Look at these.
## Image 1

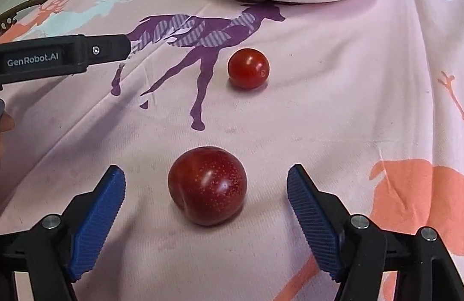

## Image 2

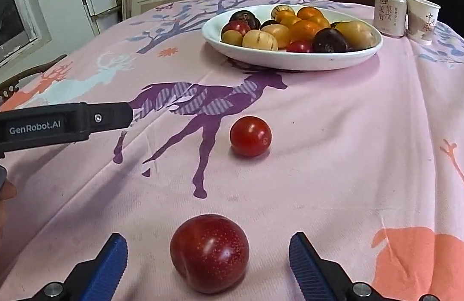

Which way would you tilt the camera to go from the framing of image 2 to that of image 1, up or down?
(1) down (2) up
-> (1) down
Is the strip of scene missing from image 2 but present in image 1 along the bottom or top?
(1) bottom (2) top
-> (1) bottom
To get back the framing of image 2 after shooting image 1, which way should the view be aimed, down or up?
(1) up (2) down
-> (1) up
